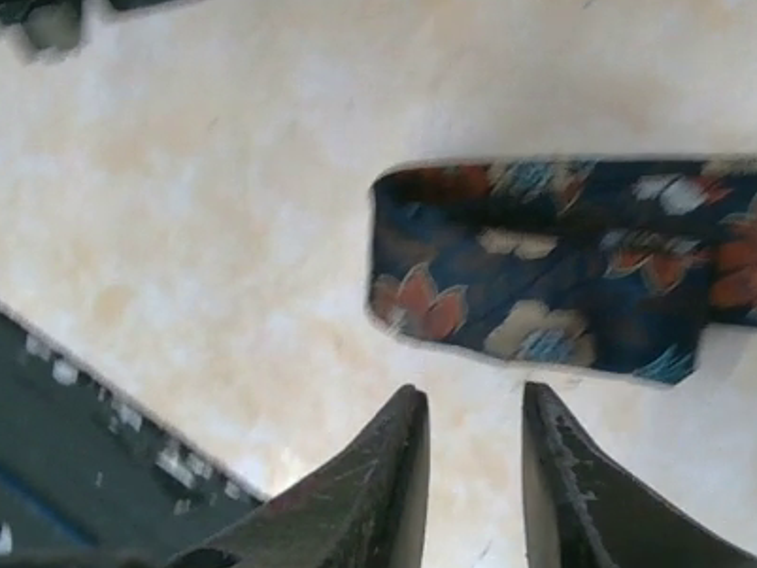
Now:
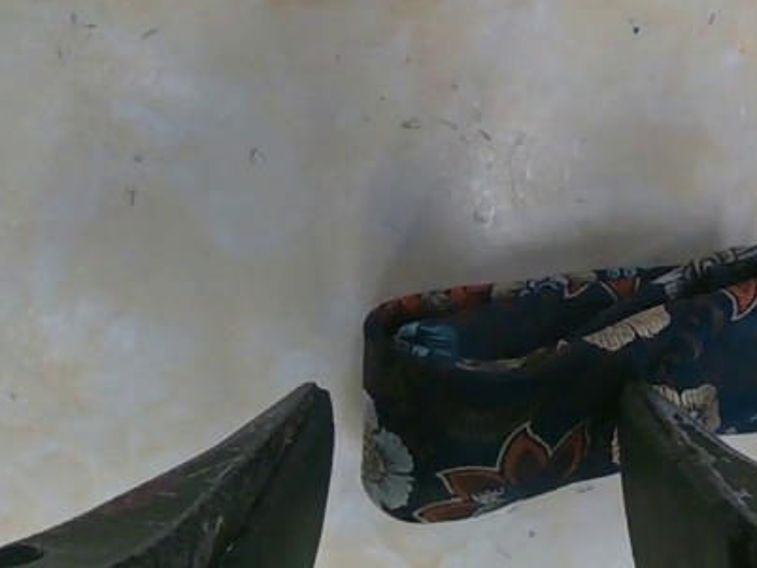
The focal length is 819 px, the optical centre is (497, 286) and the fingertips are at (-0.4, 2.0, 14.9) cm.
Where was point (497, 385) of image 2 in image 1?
[407, 227]
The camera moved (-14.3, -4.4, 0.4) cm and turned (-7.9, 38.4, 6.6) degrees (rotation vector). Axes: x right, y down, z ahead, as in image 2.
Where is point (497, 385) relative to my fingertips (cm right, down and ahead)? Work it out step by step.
In image 1: (407, 227)
Lens distortion: small
Corrected for the turn = (407, 227) rotated by (7.9, -38.4, -6.6) degrees = (-344, 116)
Disparity in x = -344 - 497 = -841 px
Pixels from centre = -344 - 497 = -841 px
Depth = (focal length * move right - pixels from centre * move ahead) / disparity = (819 * (-14.3) - (-841) * 0.4) / (-841) = (-11711.7 - (-336.4)) / (-841) = -11375.3 / (-841) = 13.5 cm
Right of the camera = (x - centre x) * depth / focal length = (497 - 497) * 13.5 / 819 = 0.0 cm
Down from the camera = (y - centre y) * depth / focal length = (385 - 286) * 13.5 / 819 = 1.6 cm
From the fingertips = (right, down, depth) - fingertips = (0.0, 1.6, 13.5) - (-0.4, 2.0, 14.9) = (0.4, -0.4, -1.4) cm
Would closing now pinch that exact spot? maybe
